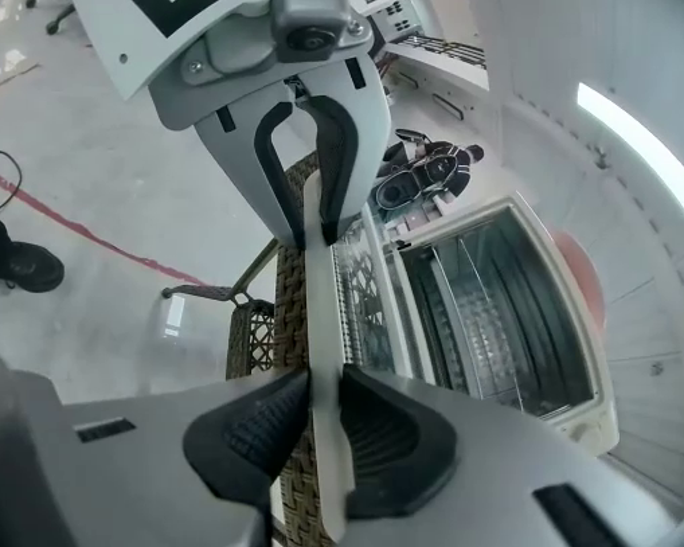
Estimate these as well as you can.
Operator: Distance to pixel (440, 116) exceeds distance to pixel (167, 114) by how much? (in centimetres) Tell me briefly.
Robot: 348.1 cm behind.
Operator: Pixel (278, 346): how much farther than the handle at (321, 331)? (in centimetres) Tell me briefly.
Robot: Looks like 3.5 cm.
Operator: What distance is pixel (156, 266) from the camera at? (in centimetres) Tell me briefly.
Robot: Estimated at 51.9 cm.
